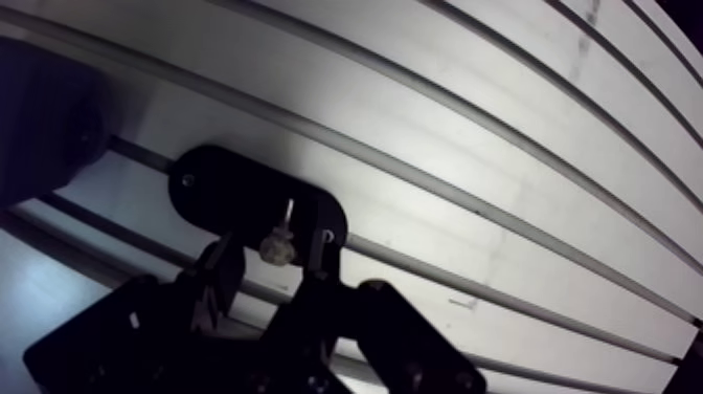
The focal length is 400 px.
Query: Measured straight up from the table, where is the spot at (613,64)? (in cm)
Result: 0.0 cm
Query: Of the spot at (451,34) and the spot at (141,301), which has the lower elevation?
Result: The spot at (451,34)
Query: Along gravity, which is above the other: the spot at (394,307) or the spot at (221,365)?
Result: The spot at (221,365)
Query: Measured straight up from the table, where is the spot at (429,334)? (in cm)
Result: 13.0 cm
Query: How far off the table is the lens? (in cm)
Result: 22.2 cm
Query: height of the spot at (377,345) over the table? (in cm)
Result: 11.9 cm
